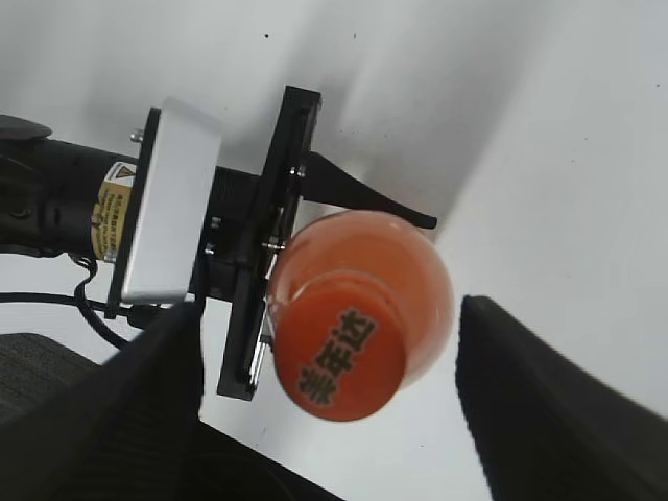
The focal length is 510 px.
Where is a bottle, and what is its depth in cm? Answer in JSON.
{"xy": [360, 289], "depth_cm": 11.2}
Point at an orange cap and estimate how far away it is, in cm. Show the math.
Location: (339, 350)
Edge pixels: (340, 272), (340, 420)
Size in pixels = 420 − 272 = 148 px
Physical size ≈ 3.2 cm
Distance = focal length × physical size ÷ size in pixels = 510 × 3.2 ÷ 148 = 11.0 cm
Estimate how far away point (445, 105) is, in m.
0.328
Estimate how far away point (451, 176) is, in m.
0.331
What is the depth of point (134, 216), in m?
0.181
